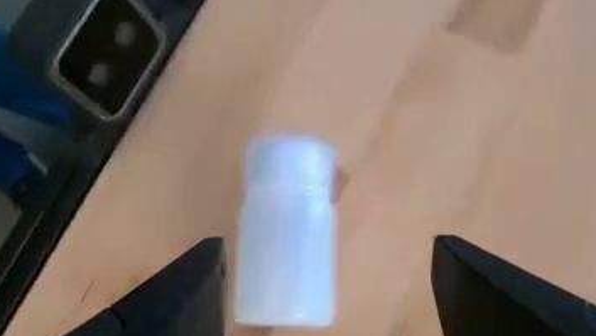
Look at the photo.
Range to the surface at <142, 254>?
0.212 m
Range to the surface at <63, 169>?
0.227 m
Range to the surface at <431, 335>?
0.187 m
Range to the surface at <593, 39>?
0.209 m
